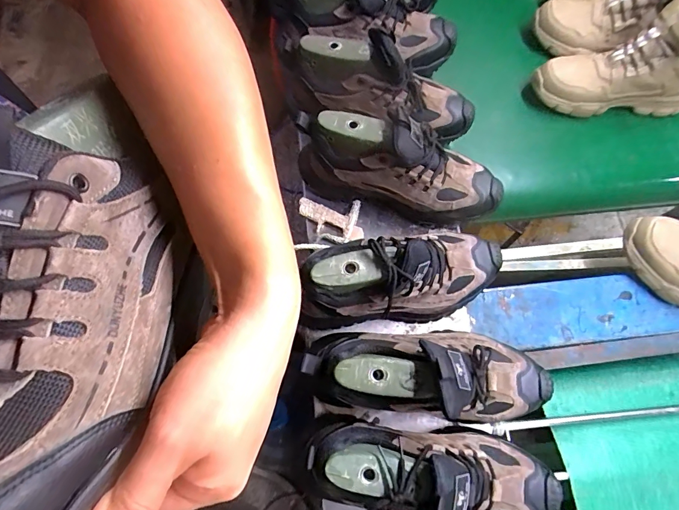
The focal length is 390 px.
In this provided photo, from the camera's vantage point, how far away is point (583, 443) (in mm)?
574

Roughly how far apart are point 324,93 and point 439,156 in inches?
7.92

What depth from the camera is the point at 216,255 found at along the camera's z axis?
0.218 metres

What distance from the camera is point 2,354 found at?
171 mm

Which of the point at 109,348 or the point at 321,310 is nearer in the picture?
the point at 109,348

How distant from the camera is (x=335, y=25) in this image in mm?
636

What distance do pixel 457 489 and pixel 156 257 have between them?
350mm

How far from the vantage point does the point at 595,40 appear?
740 millimetres

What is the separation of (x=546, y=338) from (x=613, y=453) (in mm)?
186

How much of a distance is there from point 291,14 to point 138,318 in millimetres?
599

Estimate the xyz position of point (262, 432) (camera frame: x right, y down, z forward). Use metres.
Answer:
(-0.038, 0.087, 0.192)

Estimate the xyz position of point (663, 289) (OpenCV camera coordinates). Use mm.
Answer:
(495, 53, 596)

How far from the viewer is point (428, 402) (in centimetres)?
43.6

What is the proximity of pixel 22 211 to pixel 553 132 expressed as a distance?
35.76 inches

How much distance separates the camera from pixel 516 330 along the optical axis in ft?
1.945

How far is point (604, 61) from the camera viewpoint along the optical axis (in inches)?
26.35

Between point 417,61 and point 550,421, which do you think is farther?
point 417,61

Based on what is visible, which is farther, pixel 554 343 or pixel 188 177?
pixel 554 343

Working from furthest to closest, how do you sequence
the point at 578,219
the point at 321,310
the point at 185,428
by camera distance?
1. the point at 578,219
2. the point at 321,310
3. the point at 185,428

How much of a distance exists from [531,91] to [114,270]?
78.3cm

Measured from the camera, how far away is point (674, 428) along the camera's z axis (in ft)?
1.908

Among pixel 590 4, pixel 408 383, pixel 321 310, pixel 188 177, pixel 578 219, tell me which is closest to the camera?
pixel 188 177

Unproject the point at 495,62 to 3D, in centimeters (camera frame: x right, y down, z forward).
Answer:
(34.6, -42.6, 86.8)
